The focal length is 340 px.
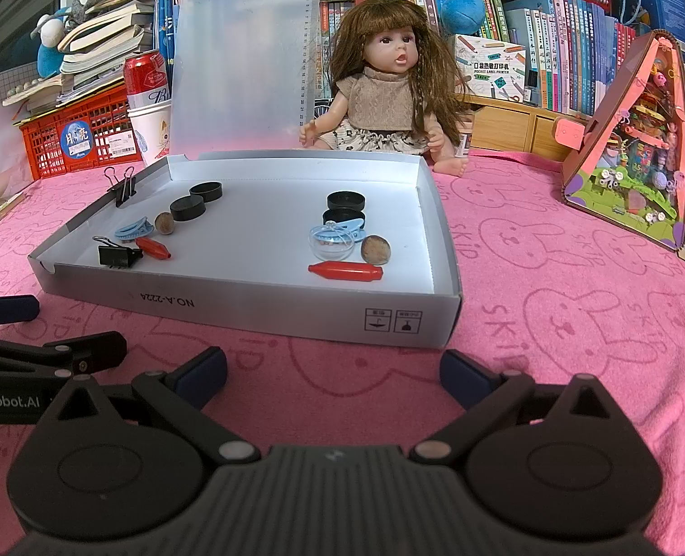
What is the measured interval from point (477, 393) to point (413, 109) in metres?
0.379

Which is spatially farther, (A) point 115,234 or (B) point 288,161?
(B) point 288,161

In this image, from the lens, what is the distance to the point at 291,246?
0.242 m

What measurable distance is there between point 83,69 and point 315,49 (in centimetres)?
42.4

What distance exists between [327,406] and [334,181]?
25.2cm

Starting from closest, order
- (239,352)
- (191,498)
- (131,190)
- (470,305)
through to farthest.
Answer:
1. (191,498)
2. (239,352)
3. (470,305)
4. (131,190)

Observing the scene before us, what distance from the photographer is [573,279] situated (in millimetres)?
219

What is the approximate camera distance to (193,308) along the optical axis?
6.69 inches

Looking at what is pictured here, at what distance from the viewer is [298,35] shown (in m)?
0.373

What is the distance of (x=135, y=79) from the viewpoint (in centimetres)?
34.8

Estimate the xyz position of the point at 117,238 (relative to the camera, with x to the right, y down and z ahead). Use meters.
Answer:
(-0.202, -0.035, 0.253)

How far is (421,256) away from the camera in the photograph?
0.233 m

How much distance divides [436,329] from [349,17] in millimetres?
384

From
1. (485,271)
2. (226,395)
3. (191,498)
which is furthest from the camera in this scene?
(485,271)

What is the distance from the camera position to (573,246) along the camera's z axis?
25.7 centimetres

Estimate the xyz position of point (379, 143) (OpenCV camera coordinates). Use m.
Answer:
(0.049, -0.179, 0.423)

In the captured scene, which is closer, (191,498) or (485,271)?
(191,498)

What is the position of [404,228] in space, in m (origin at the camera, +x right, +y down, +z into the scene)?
(0.050, -0.040, 0.266)

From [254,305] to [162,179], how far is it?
0.284 meters

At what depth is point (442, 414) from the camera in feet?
0.456

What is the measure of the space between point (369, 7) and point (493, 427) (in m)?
0.437

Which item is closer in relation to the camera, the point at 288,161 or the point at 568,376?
the point at 568,376

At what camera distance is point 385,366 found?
161 mm
